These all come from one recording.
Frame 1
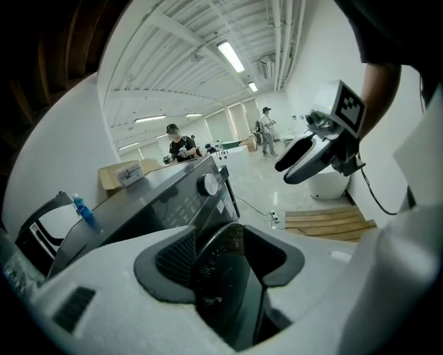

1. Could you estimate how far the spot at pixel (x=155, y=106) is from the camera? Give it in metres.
2.9 metres
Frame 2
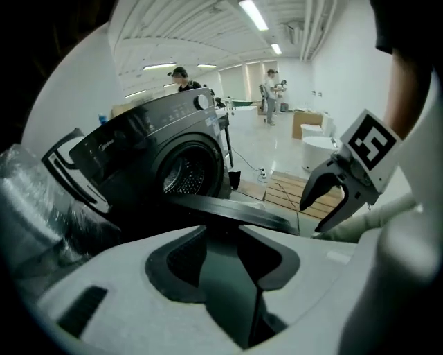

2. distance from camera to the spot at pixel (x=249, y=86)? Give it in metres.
4.5 metres
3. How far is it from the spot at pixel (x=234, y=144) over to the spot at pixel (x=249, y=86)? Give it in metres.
4.5 metres
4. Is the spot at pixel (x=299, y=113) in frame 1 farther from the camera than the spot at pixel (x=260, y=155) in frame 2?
Yep
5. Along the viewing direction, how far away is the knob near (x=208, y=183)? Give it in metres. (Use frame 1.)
0.3 metres
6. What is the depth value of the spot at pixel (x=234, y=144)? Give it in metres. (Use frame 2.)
2.5 metres
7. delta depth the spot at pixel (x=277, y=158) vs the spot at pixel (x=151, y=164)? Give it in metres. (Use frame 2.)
1.5 metres
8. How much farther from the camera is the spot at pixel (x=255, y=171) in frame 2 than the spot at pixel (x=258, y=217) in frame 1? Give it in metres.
0.2 metres
